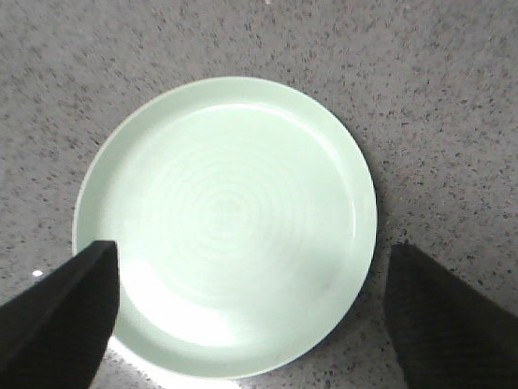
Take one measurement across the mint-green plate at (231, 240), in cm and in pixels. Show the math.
Actual size ≈ 19.0 cm
Opposite edges: (131, 114), (314, 345)
Size in the image = √((314 - 131)² + (345 - 114)²) = 295 px
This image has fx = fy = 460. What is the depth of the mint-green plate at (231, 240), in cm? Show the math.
Distance from the camera = focal length · actual size / size in the image = 460 · 19.0 / 295 = 29.6 cm
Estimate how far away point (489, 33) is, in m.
0.326
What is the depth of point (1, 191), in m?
0.324
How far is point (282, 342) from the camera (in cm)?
26.1
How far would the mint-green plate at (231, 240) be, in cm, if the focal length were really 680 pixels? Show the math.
Distance from the camera = focal length · actual size / size in the image = 680 · 19.0 / 295 = 43.8 cm
